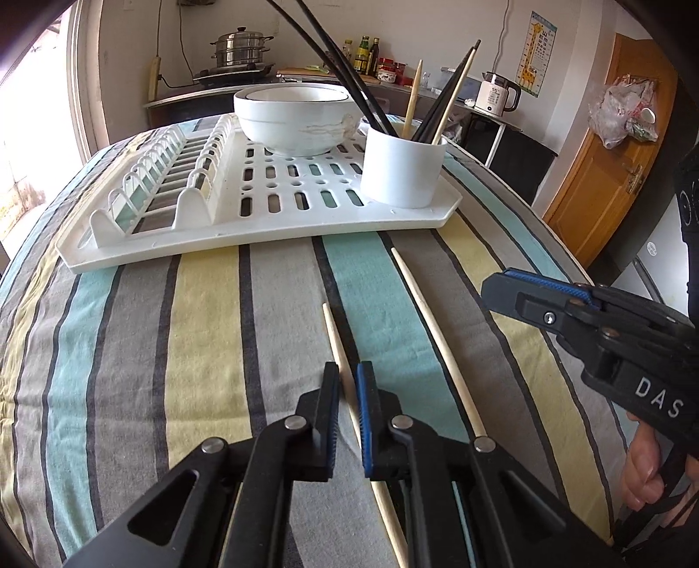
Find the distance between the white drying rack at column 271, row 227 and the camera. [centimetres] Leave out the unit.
16.1
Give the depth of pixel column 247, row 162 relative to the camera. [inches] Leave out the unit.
9.4
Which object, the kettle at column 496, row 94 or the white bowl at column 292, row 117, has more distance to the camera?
kettle
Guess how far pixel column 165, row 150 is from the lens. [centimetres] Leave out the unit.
22.3
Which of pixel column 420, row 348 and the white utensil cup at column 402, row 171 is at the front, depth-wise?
pixel column 420, row 348
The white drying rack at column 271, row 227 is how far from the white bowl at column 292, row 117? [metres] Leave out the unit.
0.115
